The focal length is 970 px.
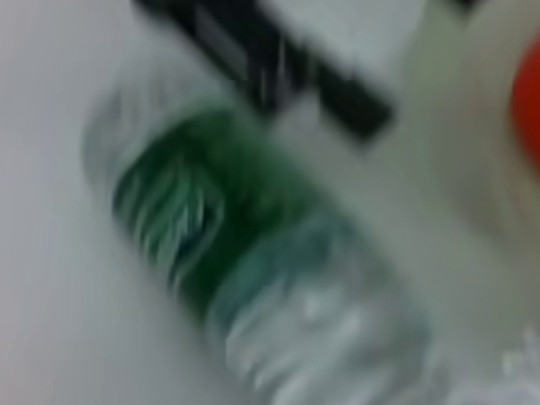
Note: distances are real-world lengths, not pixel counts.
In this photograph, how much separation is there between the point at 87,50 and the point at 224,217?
0.149 metres

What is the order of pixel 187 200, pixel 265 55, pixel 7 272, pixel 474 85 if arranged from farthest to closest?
pixel 474 85, pixel 7 272, pixel 187 200, pixel 265 55

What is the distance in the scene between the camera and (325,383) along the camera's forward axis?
0.281 meters

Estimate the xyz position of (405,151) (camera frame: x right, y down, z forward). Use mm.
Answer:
(54, -20, 387)

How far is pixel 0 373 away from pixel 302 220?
4.53 inches

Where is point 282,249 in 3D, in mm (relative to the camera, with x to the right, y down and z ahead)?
(4, 14, 291)

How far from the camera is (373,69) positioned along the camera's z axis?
1.353ft

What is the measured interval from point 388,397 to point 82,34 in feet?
0.721

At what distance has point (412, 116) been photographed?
397mm

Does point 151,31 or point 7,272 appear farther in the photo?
point 151,31

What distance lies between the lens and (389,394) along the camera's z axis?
0.280 meters

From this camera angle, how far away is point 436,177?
38.0 cm

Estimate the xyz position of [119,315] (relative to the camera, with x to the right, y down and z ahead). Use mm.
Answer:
(-51, 39, 345)

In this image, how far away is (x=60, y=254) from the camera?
14.14 inches

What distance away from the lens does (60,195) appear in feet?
1.227

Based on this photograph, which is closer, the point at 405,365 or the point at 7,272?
the point at 405,365

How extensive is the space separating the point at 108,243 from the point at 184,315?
4.1 cm

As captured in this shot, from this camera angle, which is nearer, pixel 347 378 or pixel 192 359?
pixel 347 378

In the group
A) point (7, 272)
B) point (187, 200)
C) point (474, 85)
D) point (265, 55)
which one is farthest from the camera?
point (474, 85)

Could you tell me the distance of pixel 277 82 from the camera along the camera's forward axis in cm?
27.2

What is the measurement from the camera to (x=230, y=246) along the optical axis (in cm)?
29.5

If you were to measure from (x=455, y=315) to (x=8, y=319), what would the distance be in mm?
154
